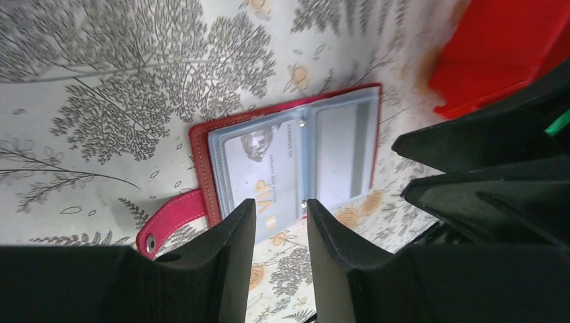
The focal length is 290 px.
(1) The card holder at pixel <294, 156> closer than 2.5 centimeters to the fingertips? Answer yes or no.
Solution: No.
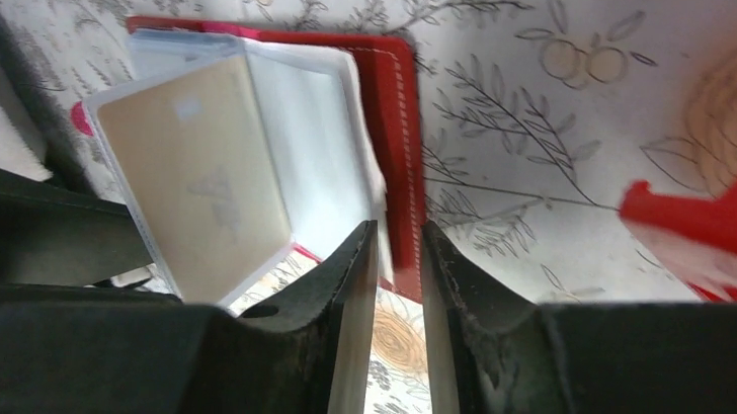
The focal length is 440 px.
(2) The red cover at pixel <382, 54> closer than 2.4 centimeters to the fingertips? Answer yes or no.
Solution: No.
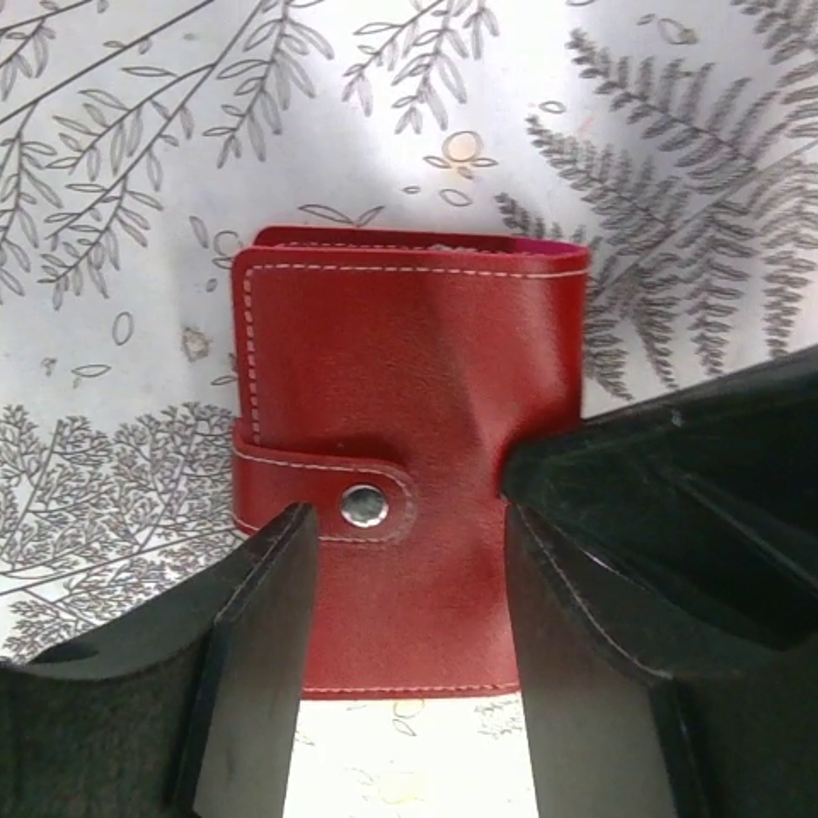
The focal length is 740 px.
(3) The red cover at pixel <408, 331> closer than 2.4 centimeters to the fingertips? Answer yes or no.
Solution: No.
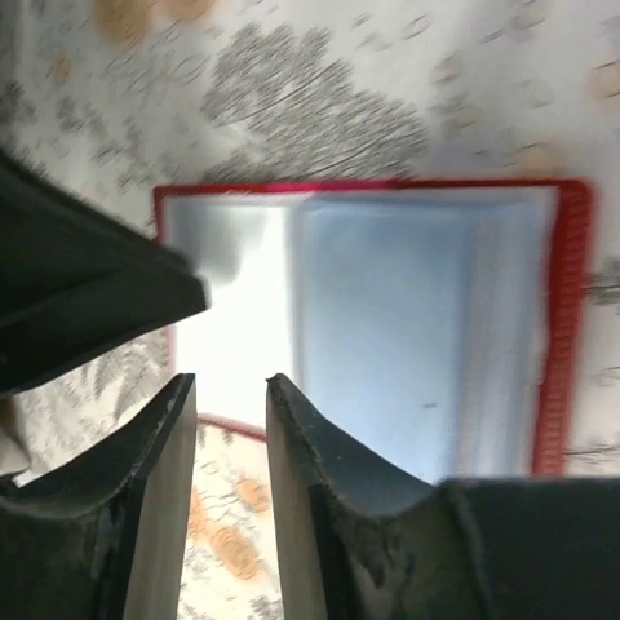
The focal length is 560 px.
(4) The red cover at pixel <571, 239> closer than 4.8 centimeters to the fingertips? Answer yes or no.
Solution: No.
